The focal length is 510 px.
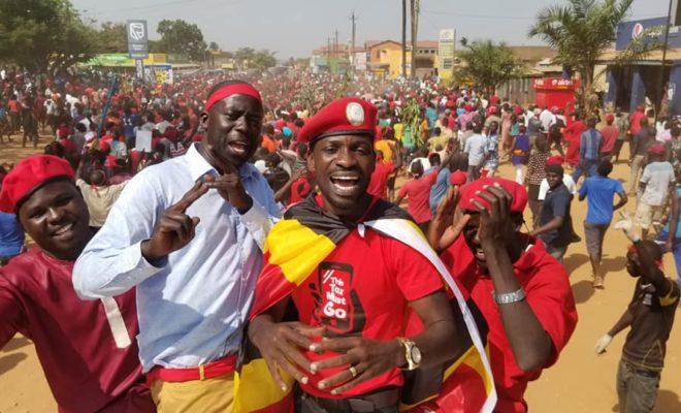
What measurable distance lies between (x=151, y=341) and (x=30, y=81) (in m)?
31.4

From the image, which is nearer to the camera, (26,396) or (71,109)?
(26,396)

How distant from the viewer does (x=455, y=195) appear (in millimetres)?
2508

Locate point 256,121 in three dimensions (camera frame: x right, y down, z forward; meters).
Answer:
(-0.39, -0.40, 2.39)

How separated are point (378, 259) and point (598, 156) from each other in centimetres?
1123

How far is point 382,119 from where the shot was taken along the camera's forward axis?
49.9ft

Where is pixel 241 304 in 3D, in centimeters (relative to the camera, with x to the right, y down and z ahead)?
(-44, 43, 226)

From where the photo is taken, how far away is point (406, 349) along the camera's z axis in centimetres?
168

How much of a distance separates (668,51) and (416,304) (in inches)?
1102

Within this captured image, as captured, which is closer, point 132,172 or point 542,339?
point 542,339

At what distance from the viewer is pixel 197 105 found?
71.1 feet

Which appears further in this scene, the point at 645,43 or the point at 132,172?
the point at 645,43

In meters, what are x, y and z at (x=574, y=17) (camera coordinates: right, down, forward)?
(8.05, -6.52, 17.59)

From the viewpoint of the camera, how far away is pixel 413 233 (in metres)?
1.92

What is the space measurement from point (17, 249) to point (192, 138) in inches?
189

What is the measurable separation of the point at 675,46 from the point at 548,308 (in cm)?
2970

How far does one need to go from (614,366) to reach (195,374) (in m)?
4.70

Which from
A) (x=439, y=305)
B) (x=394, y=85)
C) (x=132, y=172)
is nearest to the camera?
(x=439, y=305)

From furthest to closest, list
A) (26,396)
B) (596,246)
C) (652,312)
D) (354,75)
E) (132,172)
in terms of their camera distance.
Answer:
(354,75), (132,172), (596,246), (26,396), (652,312)

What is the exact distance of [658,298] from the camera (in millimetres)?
3828

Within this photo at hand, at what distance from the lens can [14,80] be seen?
26.3 m

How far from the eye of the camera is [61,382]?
2.26 m

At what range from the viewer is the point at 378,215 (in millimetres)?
2002
